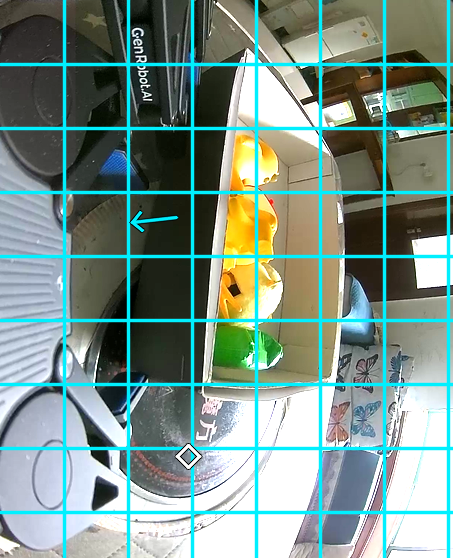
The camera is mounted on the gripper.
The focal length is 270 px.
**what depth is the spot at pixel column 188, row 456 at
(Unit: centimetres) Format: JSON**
{"estimate_cm": 19.0}

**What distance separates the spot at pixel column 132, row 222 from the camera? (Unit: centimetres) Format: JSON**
{"estimate_cm": 17.2}

